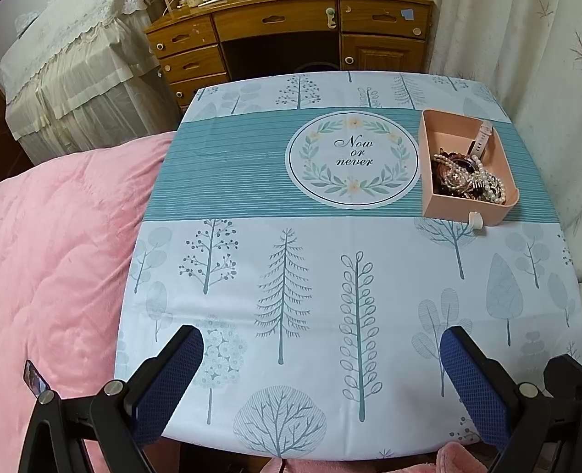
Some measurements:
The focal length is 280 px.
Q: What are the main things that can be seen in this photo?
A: Tree-patterned tablecloth, box of beaded items, pink fabric, wooden drawers, phone-like object, curtains, gripper fingers
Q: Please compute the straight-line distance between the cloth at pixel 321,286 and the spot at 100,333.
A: 49.3 cm
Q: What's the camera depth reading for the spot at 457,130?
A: 38.2 cm
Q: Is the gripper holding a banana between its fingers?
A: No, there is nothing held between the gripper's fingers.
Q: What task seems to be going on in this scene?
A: The gripper is held open over a table with a box of jewellery-like items, possibly about to pick something up, but the exact task isn't clear.
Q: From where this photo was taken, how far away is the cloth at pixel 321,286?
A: 31.6 cm
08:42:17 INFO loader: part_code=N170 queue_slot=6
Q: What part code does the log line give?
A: N170
